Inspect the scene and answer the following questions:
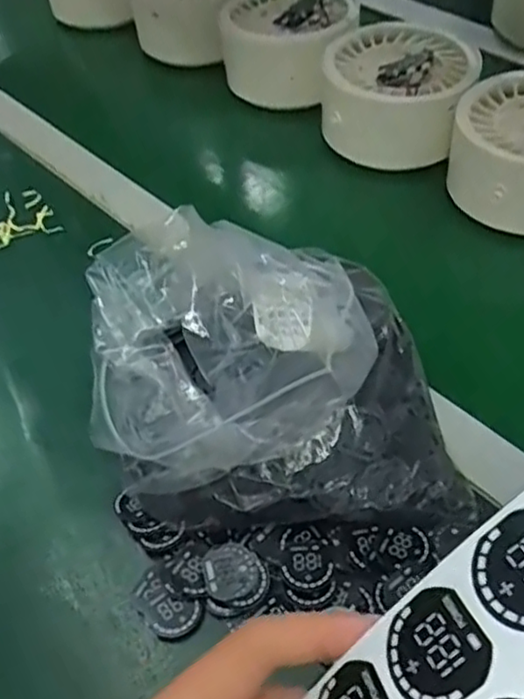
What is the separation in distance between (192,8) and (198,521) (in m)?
0.577

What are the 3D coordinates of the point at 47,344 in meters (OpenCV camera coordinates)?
(-0.226, -0.004, 0.730)

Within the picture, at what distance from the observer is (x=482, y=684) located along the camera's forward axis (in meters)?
0.159

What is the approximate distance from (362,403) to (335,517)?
6.7 cm

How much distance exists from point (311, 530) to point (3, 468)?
0.219 metres

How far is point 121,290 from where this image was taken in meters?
0.453

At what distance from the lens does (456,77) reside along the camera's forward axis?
24.18 inches

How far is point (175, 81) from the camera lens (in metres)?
0.809

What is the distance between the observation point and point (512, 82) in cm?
58.8

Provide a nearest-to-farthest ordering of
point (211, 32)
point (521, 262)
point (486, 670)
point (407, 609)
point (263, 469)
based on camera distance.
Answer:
1. point (486, 670)
2. point (407, 609)
3. point (263, 469)
4. point (521, 262)
5. point (211, 32)

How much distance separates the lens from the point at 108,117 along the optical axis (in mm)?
918

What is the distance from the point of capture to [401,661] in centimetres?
17.5

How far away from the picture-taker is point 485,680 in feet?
0.521

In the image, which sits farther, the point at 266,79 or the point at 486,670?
the point at 266,79

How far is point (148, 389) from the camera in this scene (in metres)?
0.428

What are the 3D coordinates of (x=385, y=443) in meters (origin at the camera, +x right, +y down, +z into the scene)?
(0.070, 0.054, 0.383)

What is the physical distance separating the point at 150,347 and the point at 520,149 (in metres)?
0.324

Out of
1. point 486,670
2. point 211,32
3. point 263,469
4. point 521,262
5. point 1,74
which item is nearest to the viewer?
point 486,670

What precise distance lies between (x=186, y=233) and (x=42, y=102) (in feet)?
1.950

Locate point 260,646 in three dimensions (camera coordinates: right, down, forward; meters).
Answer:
(0.000, 0.090, 0.197)

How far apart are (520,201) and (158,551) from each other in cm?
38.8

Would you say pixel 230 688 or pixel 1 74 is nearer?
pixel 230 688

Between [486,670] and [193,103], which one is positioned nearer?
[486,670]
